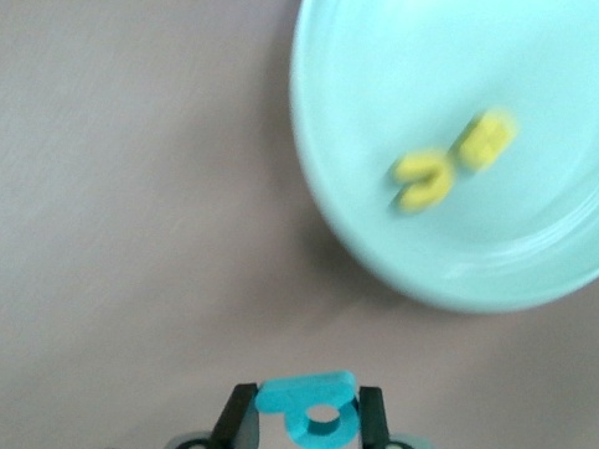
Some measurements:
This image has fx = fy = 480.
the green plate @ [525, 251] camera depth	0.231 metres
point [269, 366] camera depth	0.235 metres
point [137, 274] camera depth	0.218 metres
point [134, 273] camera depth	0.218 metres
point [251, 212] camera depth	0.219 metres
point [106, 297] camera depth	0.218 metres
